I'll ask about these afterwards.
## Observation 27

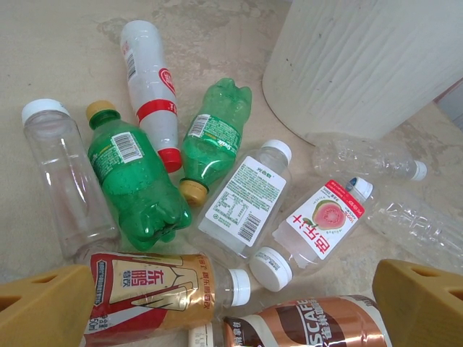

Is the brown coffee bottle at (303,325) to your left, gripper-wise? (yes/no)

No

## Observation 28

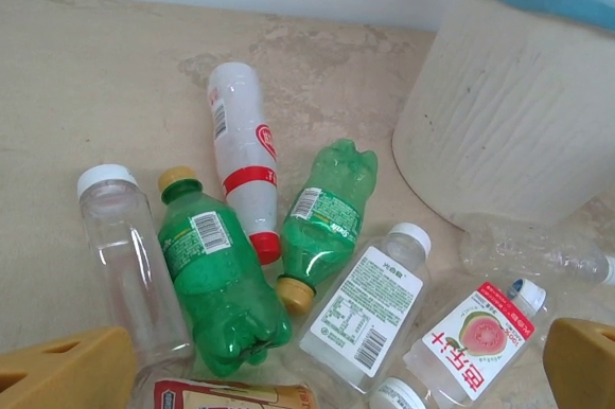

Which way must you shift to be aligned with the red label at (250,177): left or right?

Left, judging by the image.

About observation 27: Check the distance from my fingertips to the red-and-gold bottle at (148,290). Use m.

About 0.125 m straight-line.

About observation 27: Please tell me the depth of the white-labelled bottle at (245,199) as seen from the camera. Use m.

Roughly 0.284 m from the viewpoint.

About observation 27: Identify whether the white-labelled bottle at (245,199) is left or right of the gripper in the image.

Pretty sure it's right.

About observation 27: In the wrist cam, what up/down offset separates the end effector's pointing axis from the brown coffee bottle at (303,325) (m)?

0.134 m down relative to the gripper axis.

